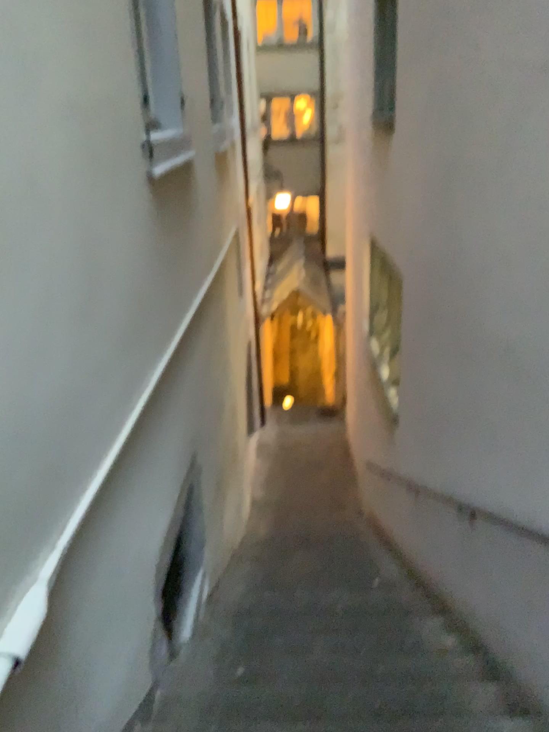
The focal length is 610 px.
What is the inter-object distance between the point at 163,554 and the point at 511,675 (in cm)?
178

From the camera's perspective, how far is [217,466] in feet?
15.8

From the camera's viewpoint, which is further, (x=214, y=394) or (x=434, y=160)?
(x=214, y=394)

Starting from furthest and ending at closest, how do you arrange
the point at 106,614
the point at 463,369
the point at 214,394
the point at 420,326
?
the point at 214,394
the point at 420,326
the point at 463,369
the point at 106,614

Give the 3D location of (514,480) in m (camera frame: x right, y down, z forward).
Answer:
(1.02, 0.52, 2.57)

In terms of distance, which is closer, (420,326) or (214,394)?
(420,326)

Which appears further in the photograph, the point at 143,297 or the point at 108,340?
the point at 143,297

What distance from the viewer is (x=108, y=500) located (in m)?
2.27

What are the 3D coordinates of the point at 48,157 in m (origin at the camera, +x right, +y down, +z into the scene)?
(-0.65, -0.58, 1.76)

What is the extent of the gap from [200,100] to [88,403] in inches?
136

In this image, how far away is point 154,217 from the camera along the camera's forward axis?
3.21 metres

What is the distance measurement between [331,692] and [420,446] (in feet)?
6.55

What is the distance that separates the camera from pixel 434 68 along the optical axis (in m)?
3.70

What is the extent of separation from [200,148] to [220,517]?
2.96 m

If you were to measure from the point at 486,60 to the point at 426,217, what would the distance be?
1.39 meters

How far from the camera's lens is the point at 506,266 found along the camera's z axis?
2572mm

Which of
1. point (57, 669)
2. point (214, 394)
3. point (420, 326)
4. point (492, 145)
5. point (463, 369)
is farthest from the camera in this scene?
point (214, 394)

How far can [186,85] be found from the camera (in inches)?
174

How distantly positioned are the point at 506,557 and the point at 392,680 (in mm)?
853

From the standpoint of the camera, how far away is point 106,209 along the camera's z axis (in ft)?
7.62

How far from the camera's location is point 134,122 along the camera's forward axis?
289 centimetres

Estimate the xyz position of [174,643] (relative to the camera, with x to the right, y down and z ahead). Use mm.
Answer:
(-584, 1685, 3580)

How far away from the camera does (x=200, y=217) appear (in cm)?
447
